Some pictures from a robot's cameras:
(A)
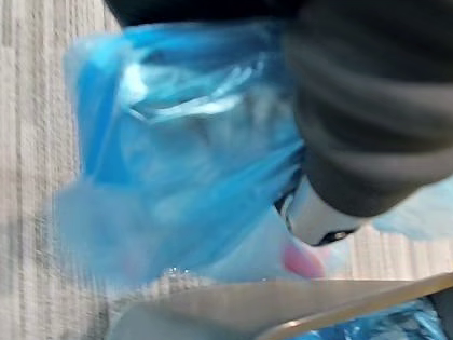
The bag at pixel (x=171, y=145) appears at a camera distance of 9.7cm.
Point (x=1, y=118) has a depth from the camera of 48.8cm.
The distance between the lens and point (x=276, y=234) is 12.9cm.
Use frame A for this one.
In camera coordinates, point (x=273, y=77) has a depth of 8.0cm.
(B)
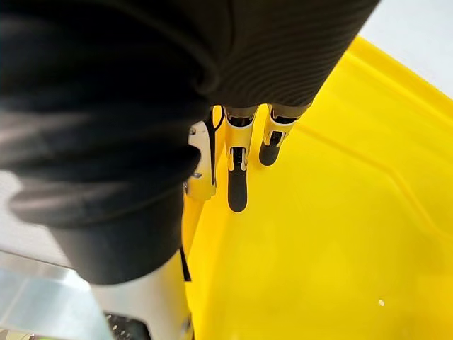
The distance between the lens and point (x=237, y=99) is 7.5cm.
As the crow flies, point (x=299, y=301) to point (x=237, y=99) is 17.1cm.
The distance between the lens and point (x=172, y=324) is 7.1cm.
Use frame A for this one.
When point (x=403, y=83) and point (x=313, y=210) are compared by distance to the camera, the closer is point (x=403, y=83).
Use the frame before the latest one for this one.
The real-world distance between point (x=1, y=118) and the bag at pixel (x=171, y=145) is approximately 48.3cm.
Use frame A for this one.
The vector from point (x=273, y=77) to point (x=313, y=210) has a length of 3.6cm.
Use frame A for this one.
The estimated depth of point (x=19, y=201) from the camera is 47.1cm.
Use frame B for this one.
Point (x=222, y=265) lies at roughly 15.9cm from the camera.
